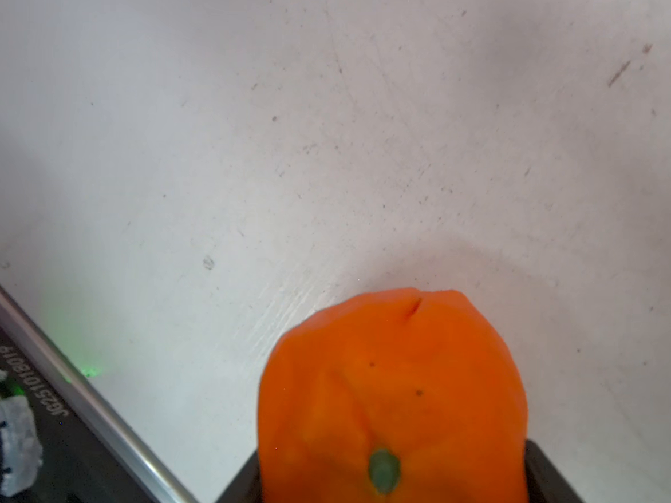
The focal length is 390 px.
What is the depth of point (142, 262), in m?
0.17
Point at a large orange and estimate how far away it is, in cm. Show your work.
Position in the image: (395, 399)
Edge pixels: (259, 438), (525, 438)
Apparent span = 525 − 259 = 266 px
Actual span ≈ 5.6 cm
Distance from the camera = focal length × actual span ÷ apparent span = 390 × 5.6 ÷ 266 = 8.2 cm
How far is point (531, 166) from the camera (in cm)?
13.5
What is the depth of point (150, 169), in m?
0.17
